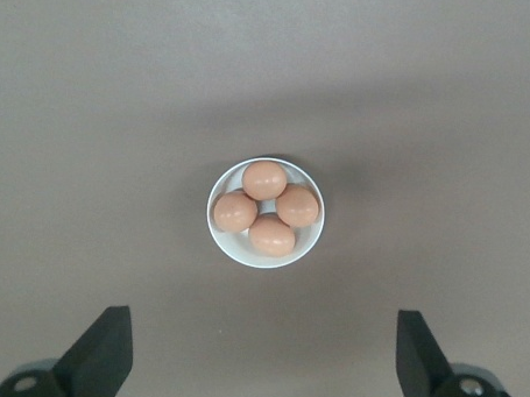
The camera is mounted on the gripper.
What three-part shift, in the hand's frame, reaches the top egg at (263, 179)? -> Left 1 inch / up 0 inches / forward 11 inches
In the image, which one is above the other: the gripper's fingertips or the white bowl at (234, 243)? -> The white bowl at (234, 243)
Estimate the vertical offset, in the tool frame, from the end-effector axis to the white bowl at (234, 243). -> Down 3 inches
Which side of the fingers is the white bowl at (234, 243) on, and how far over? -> Left 2 inches
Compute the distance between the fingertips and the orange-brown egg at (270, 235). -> 12 inches
